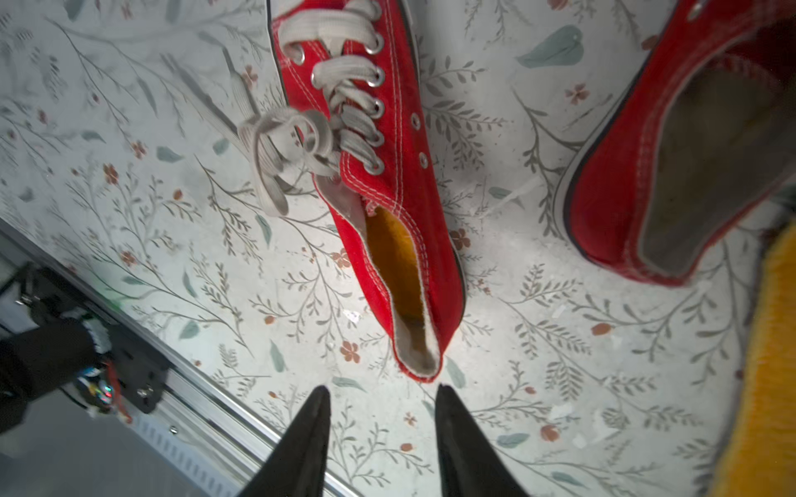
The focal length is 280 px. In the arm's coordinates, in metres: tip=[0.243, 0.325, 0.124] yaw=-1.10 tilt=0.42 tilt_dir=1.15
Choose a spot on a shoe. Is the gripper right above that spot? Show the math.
Shoe: at (689, 152)
Where the gripper would land: (416, 330)
Error right in the image ~ 0.137 m
Error up in the image ~ 0.088 m
Image right, in the arm's axes = (cos(yaw), sin(yaw)) = (cos(-1.10), sin(-1.10)) = (0.454, -0.891)
Image up, in the arm's axes = (-sin(yaw), cos(yaw)) = (0.891, 0.454)
Move = error right * image right + error up * image up = 0.137 * (0.454, -0.891) + 0.088 * (0.891, 0.454) = (0.141, -0.082) m
Goal = tip + move = (0.243, 0.325) + (0.141, -0.082) = (0.384, 0.243) m
Distance to move = sqrt(0.141**2 + (-0.082)**2) = 0.163 m
Lined up (within 0.02 m)? 0.163 >= 0.02, so no
